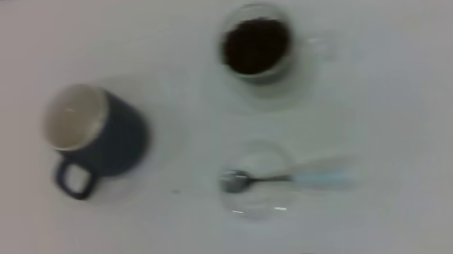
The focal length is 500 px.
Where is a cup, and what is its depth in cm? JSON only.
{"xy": [99, 134], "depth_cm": 50.9}
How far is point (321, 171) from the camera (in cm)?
52.3
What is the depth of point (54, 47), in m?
0.69
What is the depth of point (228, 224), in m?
0.53
